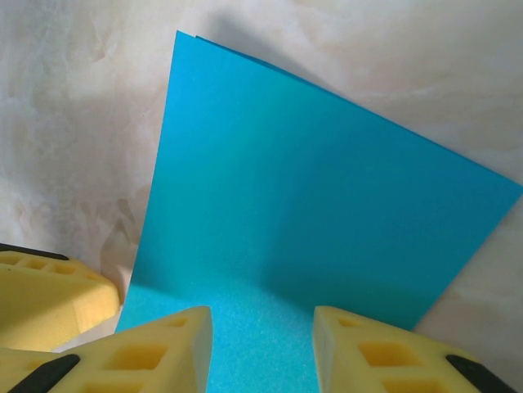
Input: Is the blue paper at (327, 196) at a distance of less than 3 cm from the tips of the gripper fingers? True or false?
Output: False
